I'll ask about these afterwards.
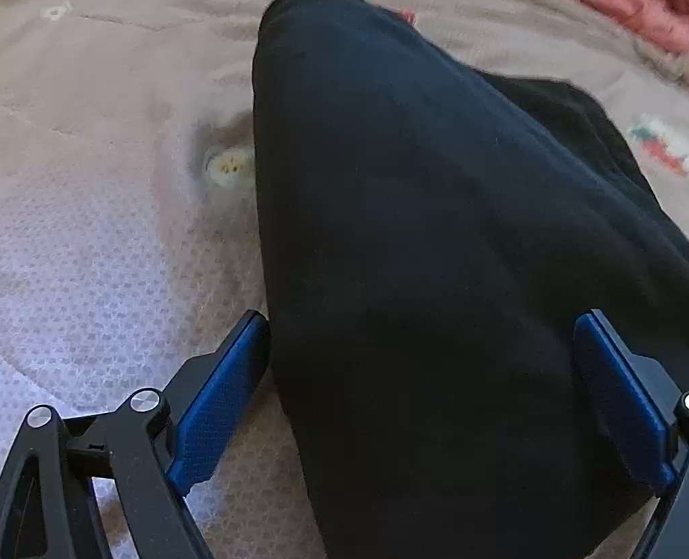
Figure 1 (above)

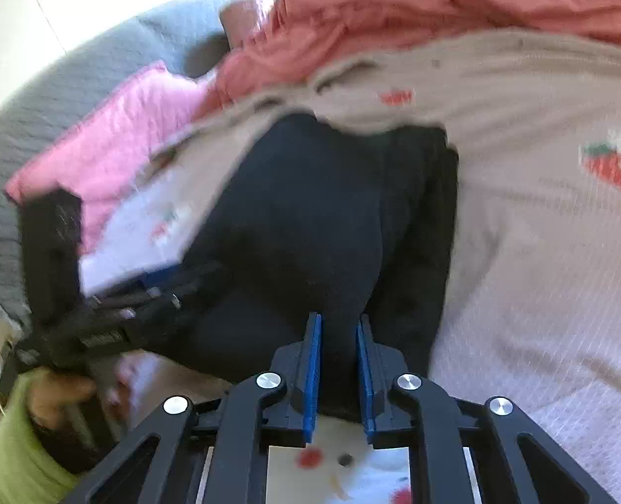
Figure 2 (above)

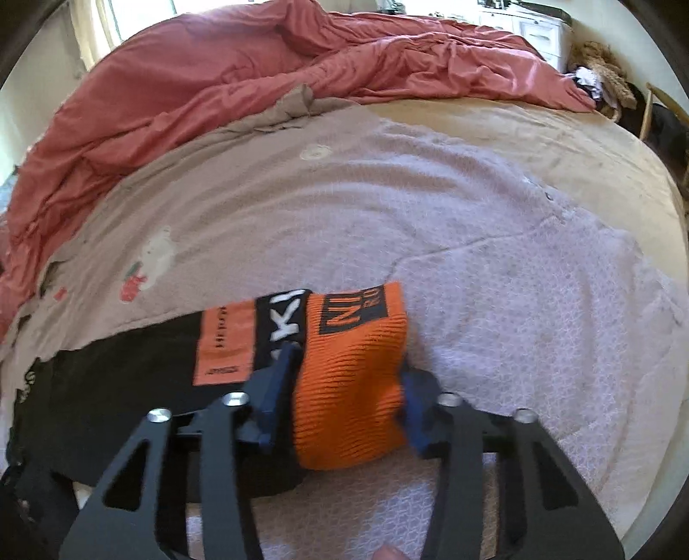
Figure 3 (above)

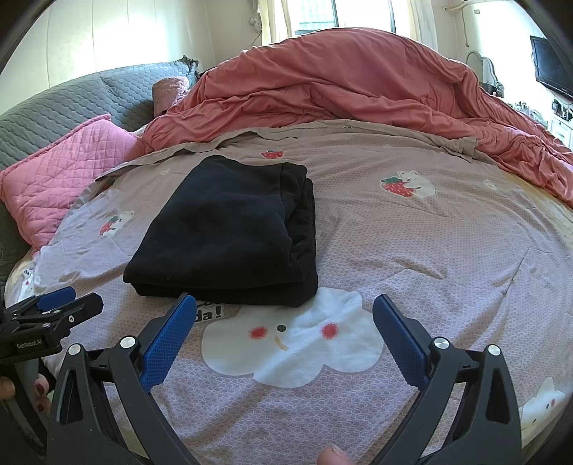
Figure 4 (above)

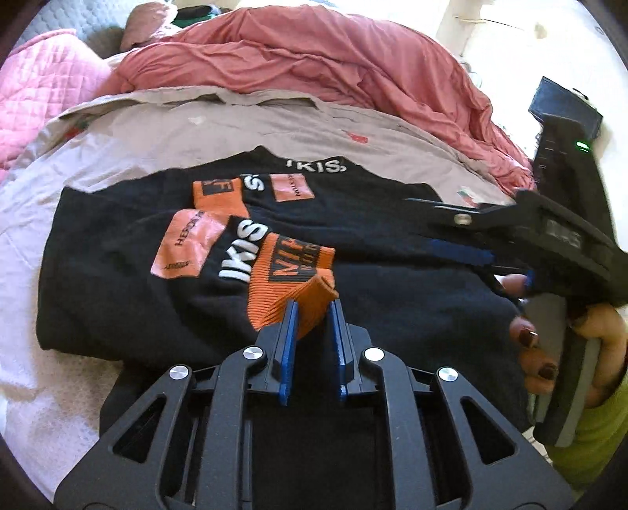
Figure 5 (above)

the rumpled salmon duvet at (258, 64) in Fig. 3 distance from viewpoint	436 millimetres
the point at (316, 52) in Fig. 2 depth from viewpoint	524 millimetres
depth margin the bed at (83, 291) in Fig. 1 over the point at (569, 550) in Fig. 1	66 millimetres
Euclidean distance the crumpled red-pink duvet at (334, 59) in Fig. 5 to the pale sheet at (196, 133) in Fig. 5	451 millimetres
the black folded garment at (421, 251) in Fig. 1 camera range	107 millimetres
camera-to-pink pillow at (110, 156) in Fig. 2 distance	698 millimetres
